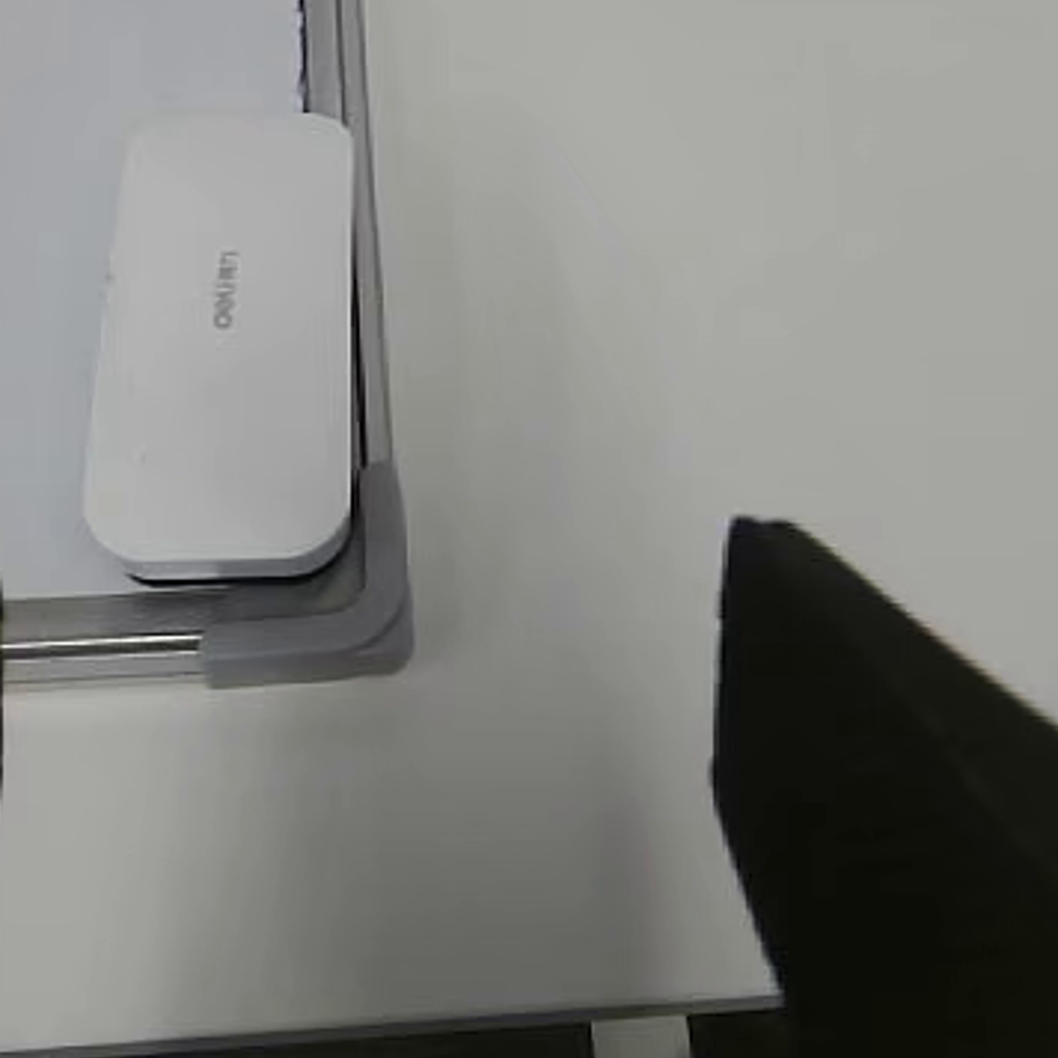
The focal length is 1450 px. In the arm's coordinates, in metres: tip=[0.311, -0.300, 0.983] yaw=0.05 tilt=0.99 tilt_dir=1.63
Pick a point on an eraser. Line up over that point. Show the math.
Eraser: at (218, 346)
Spot straight below the gripper: (339, 991)
Gap right in the image ~ -0.028 m
Gap up in the image ~ 0.141 m
Image right, in the arm's axes = (cos(yaw), sin(yaw)) = (cos(0.05), sin(0.05)) = (0.999, 0.050)
Image up, in the arm's axes = (-sin(yaw), cos(yaw)) = (-0.050, 0.999)
Move = gap right * image right + gap up * image up = -0.028 * (0.999, 0.050) + 0.141 * (-0.050, 0.999) = (-0.035, 0.139) m
New position = tip + move = (0.311, -0.300) + (-0.035, 0.139) = (0.276, -0.161) m
Length of the move = sqrt((-0.035)**2 + 0.139**2) = 0.143 m
Lined up to begin with (within 0.02 m)? 0.143 >= 0.02, so no
